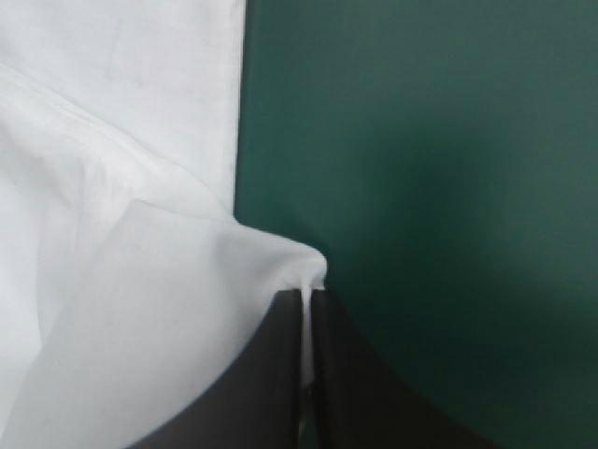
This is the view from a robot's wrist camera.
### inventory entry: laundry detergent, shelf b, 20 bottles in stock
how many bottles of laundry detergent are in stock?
20 bottles

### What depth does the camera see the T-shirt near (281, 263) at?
12.8cm.

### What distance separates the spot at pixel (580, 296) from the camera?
11.7cm.

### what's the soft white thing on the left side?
a piece of white cloth, maybe a garment

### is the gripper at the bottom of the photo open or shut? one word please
shut

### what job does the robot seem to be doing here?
handling or folding fabric

